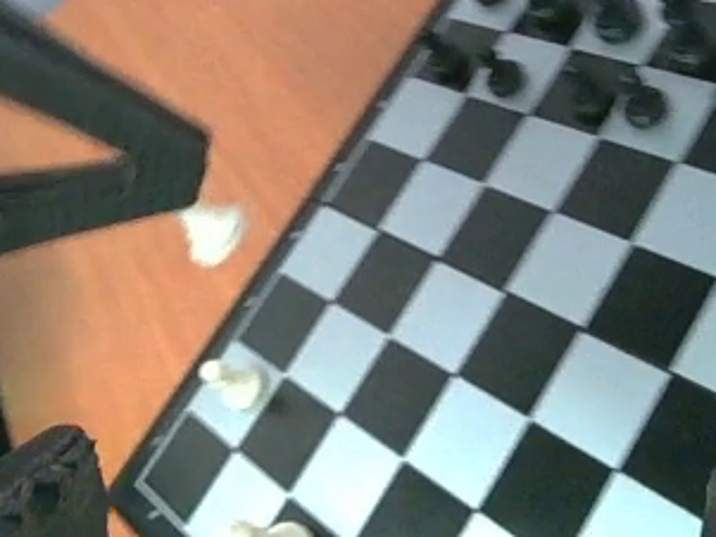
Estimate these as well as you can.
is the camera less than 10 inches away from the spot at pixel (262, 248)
nope
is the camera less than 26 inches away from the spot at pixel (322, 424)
yep
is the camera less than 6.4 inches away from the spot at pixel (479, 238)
nope
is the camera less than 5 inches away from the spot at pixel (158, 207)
nope
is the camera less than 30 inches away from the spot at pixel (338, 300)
yep
